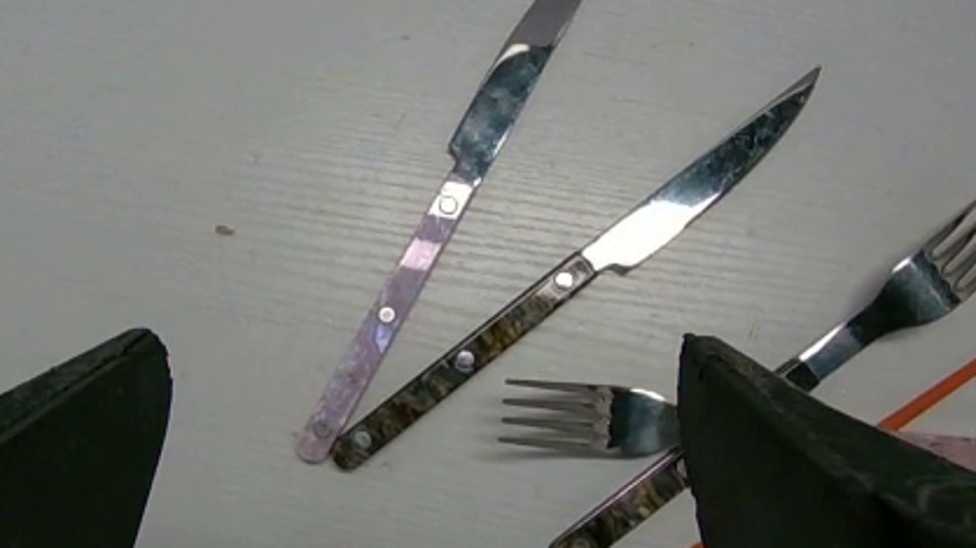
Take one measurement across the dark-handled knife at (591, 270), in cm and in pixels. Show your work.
Actual span: about 22.0 cm
Endpoints: (337, 465), (802, 109)
Span in the image = sqrt((802 - 337)^2 + (465 - 109)^2) = 586 px
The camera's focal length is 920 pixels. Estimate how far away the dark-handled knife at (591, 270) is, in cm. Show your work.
Depth = focal length * actual span / span in the image = 920 * 22.0 / 586 = 34.5 cm
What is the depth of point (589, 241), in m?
0.341
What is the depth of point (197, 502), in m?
0.321
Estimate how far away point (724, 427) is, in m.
0.122
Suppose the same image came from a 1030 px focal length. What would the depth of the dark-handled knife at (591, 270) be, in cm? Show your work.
Depth = focal length * actual span / span in the image = 1030 * 22.0 / 586 = 38.7 cm
